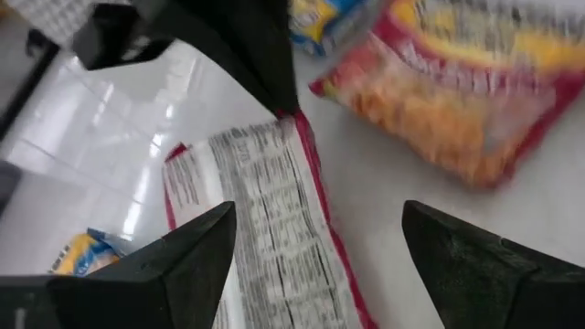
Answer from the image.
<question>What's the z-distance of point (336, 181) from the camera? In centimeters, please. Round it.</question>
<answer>Somewhere near 20 cm.</answer>
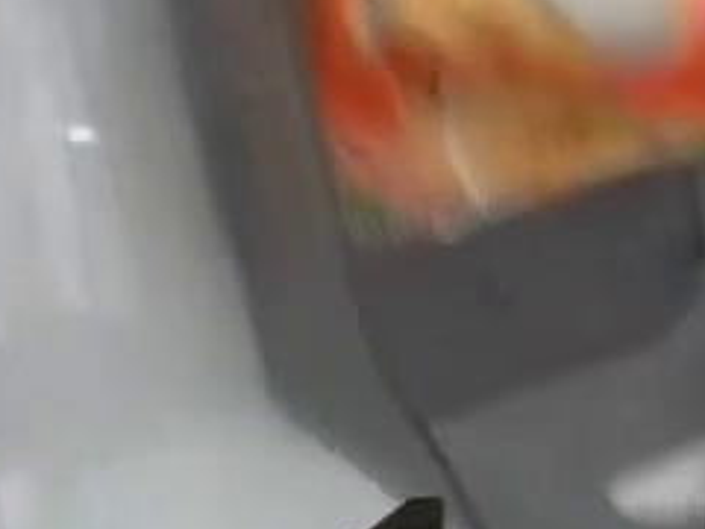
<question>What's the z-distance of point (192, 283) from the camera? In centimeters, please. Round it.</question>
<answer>Somewhere near 18 cm.</answer>
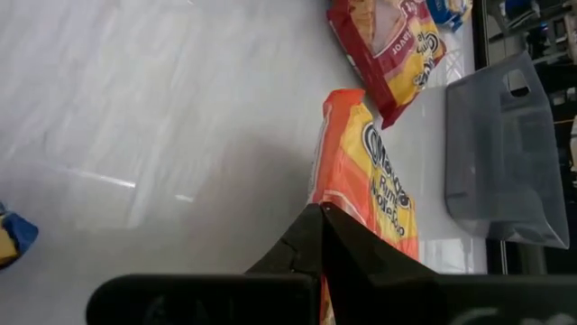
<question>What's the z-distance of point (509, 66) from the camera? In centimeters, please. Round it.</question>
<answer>Somewhere near 31 cm.</answer>
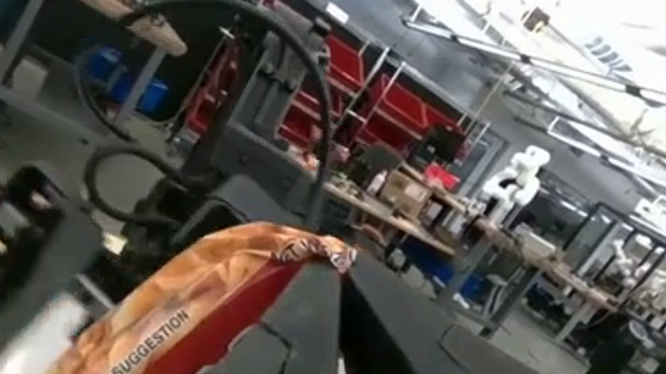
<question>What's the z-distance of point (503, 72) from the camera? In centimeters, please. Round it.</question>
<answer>Somewhere near 526 cm.</answer>
